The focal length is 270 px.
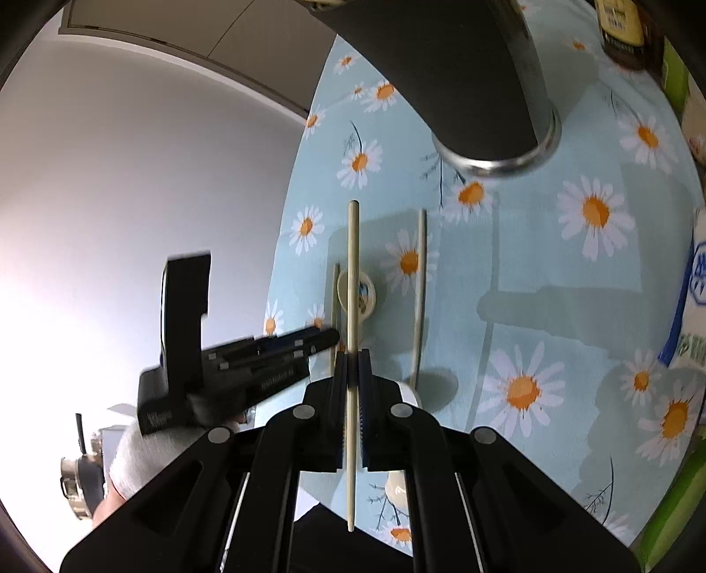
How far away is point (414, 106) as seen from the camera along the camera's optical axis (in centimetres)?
14.9

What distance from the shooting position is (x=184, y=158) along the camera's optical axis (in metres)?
1.05

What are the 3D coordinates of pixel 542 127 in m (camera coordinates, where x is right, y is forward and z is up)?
(0.135, 0.127, 0.116)

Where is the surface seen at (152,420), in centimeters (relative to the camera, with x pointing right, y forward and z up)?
(-11.8, 11.5, -7.6)

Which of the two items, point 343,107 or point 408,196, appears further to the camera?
point 343,107

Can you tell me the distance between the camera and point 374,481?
0.21 meters

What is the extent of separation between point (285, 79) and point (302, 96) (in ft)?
0.55

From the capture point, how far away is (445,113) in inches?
5.30

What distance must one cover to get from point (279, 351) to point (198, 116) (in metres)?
1.50

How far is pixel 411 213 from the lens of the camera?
0.22m

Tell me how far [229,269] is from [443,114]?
1406 mm

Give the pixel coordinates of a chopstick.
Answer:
(352, 282)

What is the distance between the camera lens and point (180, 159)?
1.04 meters

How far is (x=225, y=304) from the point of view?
1355 millimetres

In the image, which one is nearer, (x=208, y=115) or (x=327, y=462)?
(x=327, y=462)

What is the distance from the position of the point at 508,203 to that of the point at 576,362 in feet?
0.40

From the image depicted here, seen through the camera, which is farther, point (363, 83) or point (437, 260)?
point (363, 83)

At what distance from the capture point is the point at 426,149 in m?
0.22
